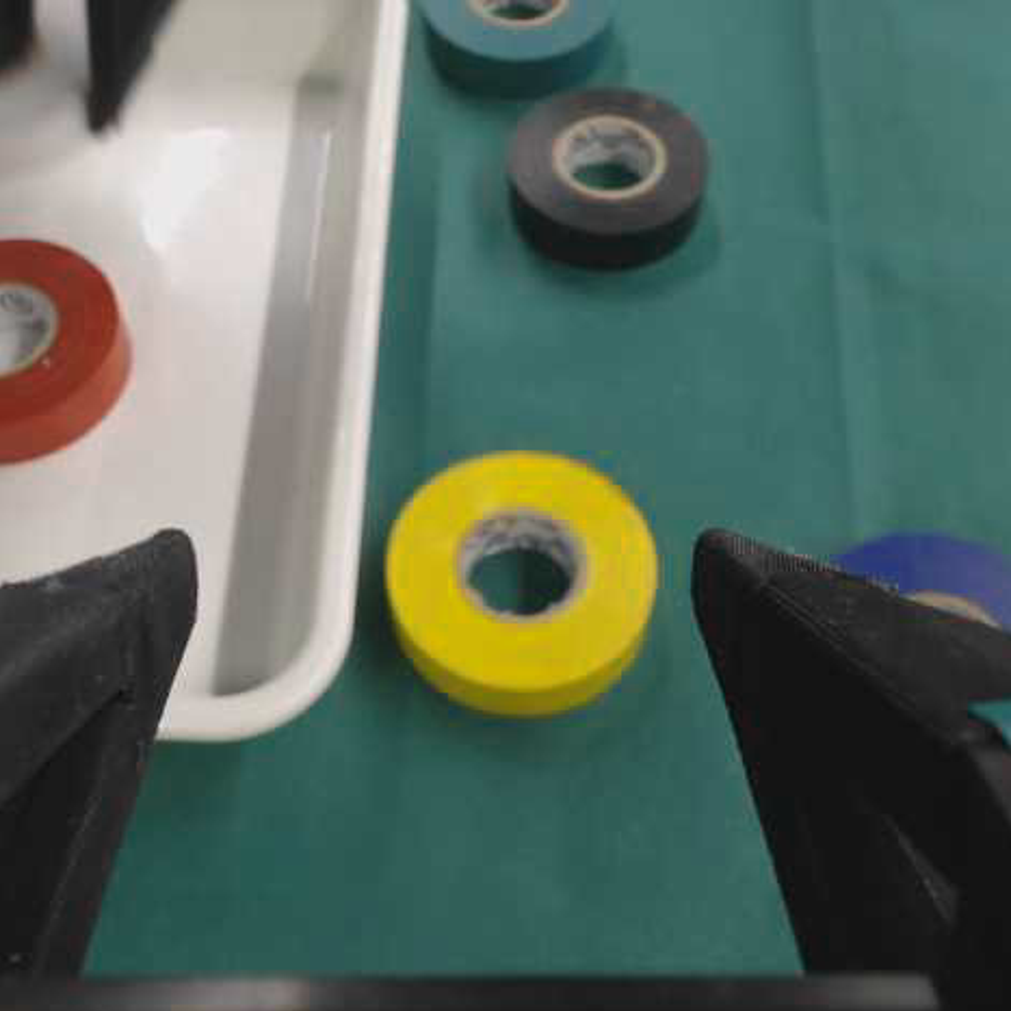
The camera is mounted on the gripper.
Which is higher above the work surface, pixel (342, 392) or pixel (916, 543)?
The one that's higher is pixel (342, 392).
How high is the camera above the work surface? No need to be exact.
The lens's height over the work surface is 14 inches.
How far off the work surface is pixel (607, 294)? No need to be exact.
Relative to the work surface, the height of pixel (607, 294) is 0 inches.
